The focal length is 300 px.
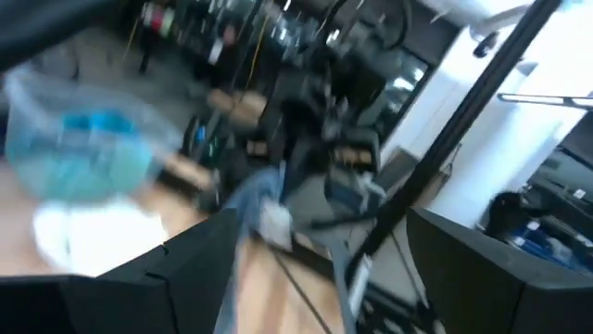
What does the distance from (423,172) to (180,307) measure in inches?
26.35

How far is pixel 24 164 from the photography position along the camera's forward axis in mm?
483

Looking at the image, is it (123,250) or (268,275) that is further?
(268,275)

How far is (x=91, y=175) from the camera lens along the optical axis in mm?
524

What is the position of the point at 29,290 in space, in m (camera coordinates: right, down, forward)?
(-0.031, 0.014, 0.034)

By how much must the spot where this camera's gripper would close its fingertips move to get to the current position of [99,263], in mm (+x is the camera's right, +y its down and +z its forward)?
(-296, 116, 318)

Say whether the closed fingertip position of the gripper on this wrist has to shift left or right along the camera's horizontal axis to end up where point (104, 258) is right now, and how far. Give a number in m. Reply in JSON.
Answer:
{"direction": "left", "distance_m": 0.295}

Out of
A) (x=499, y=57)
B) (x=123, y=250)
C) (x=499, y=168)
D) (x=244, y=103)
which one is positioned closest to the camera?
(x=123, y=250)

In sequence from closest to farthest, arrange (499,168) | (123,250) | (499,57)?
(123,250)
(499,57)
(499,168)

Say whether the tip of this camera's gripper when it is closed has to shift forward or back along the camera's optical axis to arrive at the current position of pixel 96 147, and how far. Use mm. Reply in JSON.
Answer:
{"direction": "forward", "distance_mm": 407}

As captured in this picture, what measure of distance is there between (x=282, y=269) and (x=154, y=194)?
34.8cm

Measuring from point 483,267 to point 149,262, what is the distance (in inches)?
2.99

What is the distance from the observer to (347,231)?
2.399ft

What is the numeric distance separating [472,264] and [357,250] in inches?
27.32

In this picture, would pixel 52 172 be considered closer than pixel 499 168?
Yes

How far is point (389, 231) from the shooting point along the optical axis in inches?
27.83

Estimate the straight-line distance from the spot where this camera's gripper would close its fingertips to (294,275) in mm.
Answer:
648

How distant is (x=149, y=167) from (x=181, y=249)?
2.057 feet

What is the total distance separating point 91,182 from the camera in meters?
0.53

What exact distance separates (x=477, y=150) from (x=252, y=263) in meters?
4.11

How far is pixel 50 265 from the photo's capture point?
415mm

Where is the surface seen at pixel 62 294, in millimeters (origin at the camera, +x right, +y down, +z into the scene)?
(-28, 15, 35)

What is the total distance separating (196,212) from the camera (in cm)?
72.6

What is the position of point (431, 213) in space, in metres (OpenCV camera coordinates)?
(0.043, 0.014, 0.097)

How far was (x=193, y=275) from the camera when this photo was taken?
2.73 inches

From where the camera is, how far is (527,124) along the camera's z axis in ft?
12.07

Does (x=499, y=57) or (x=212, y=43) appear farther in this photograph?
(x=212, y=43)
